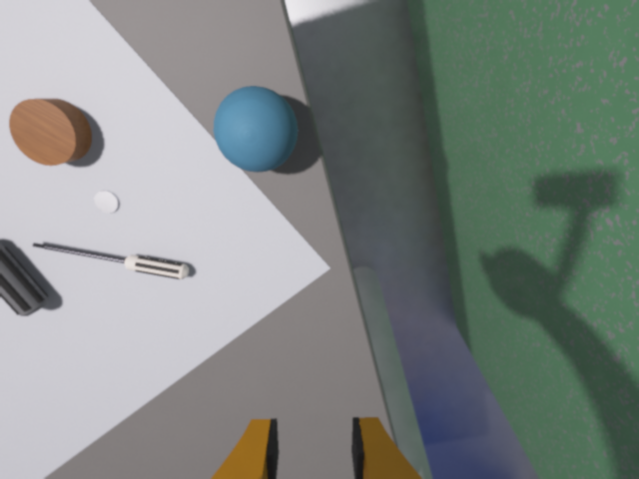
Prompt: In terms of depth, which comes first from the camera: the ball at (255,129) or the cylinder at (50,131)?
Response: The ball.

Prompt: Depth reading at the screwdriver at (133,262)? No need to be exact. Write numbers in words.
Response: Thirty-one centimetres.

Prompt: Please report how much more distance separates the camera from the point at (222,454) than from the point at (630,45). No need to be exact. Write numbers in words.
Response: Sixteen centimetres.

Prompt: Find the distance between the point at (10,96) and the camera. No need to be exact. Write numbers in words.
Response: Twenty-eight centimetres.

